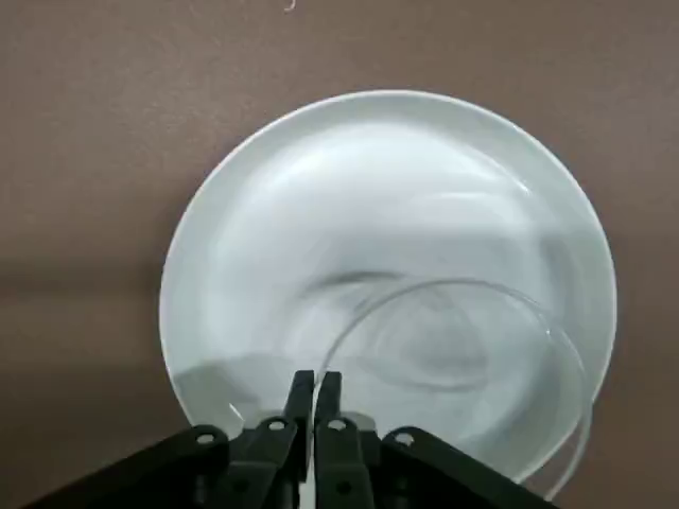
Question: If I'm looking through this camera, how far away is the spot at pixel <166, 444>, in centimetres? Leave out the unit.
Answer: 10.1

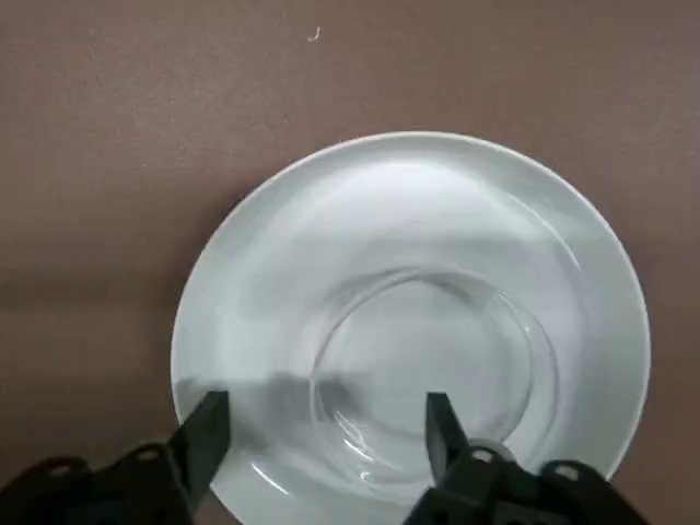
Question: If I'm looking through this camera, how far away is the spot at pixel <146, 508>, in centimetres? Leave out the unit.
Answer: 7.6

